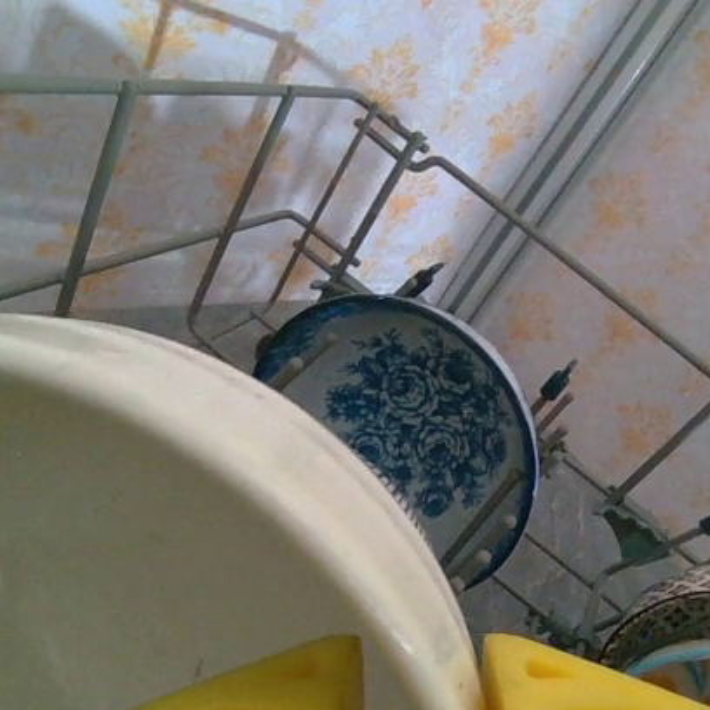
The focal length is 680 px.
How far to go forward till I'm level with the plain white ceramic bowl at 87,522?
1.0 inches
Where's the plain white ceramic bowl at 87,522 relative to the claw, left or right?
left
